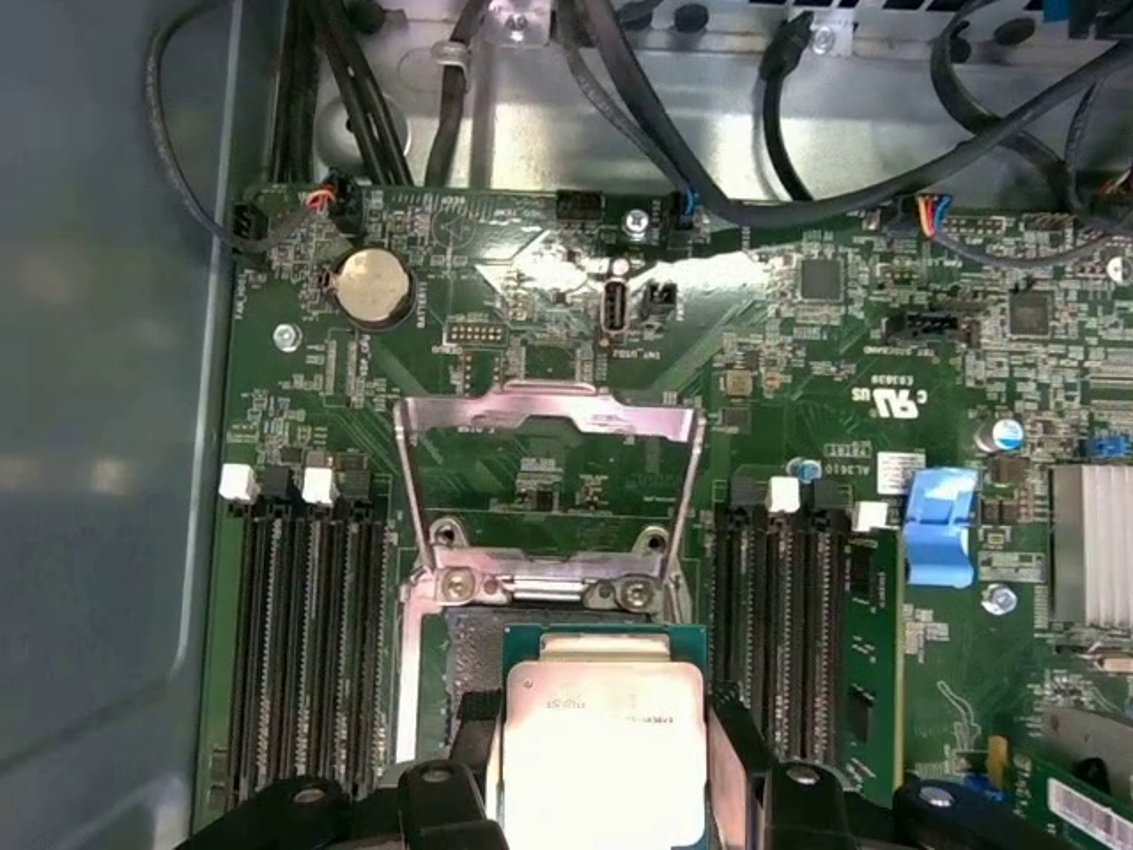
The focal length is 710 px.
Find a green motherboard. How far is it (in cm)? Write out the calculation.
Location: (840, 358)
Endpoints: (220, 506), (1050, 512)
Apparent size = sqrt((1050 - 220)^2 + (512 - 506)^2) = 830 px
Actual size ≈ 22.0 cm
Distance = focal length * actual size / apparent size = 710 * 22.0 / 830 = 18.8 cm
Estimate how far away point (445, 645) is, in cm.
18.3
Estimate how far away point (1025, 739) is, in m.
0.17
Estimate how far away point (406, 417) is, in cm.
13.8
